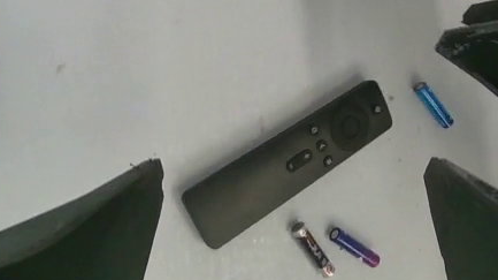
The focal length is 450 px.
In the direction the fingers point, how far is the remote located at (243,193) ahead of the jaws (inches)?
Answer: approximately 1.8 in
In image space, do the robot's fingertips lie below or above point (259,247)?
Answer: above
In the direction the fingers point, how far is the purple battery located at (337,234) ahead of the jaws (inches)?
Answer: approximately 1.7 in
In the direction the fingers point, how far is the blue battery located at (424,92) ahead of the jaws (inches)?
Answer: approximately 5.5 in
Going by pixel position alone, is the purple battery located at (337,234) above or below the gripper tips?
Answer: below
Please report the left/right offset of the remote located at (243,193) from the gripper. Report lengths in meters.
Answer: 0.031 m left
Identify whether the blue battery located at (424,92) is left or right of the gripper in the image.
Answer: right
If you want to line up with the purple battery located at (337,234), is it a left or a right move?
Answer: right
